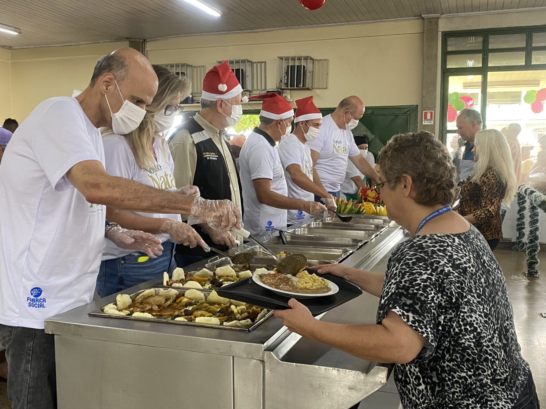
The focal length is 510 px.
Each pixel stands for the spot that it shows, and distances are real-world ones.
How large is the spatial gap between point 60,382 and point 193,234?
73cm

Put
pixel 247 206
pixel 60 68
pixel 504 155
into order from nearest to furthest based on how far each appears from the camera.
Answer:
pixel 247 206, pixel 504 155, pixel 60 68

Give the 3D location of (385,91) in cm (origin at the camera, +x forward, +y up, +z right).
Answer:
(911, 202, 201)

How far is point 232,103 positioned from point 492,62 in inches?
275

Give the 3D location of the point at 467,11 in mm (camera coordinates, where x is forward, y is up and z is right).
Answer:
(8330, 3171, 3190)

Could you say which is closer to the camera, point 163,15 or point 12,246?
point 12,246

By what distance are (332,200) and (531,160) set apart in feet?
19.9

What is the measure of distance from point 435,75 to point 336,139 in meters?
4.53

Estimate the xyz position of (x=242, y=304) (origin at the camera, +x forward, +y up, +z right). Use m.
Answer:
(1.57, -0.31, -0.09)

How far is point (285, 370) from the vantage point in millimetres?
1223

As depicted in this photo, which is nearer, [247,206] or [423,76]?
[247,206]

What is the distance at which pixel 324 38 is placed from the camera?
9.39 meters

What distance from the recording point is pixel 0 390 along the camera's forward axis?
124 inches

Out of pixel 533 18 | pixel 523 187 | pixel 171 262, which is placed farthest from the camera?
pixel 533 18

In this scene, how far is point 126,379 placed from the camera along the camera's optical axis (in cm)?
137

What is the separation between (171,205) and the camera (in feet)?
4.93

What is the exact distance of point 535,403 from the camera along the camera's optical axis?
137 cm

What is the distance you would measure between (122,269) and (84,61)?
1020 cm

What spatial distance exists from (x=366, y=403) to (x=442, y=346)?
0.39m

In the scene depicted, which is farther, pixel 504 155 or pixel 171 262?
pixel 504 155

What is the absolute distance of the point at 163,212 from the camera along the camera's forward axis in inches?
59.8

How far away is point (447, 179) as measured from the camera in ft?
4.48

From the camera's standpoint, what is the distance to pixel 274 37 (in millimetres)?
9689
